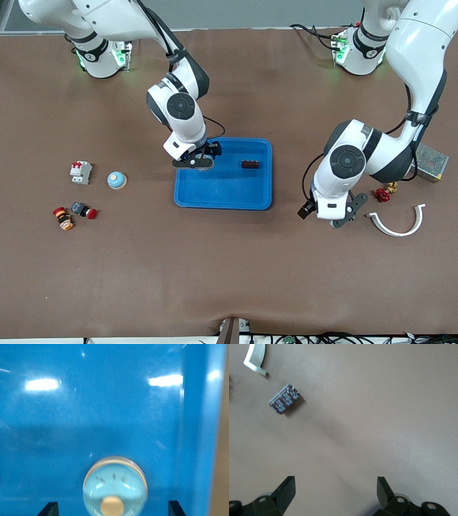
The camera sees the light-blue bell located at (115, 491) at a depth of 16.2 centimetres.
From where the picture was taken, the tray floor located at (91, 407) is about 19.0 centimetres away.
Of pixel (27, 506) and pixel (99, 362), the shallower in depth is pixel (99, 362).
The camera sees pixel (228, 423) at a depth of 18.3 centimetres.
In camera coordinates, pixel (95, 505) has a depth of 16.6 centimetres.
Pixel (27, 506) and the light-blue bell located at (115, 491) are 11.5 centimetres apart.
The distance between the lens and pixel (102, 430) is 19.2 centimetres.
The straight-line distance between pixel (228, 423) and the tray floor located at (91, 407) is 14.0 centimetres.
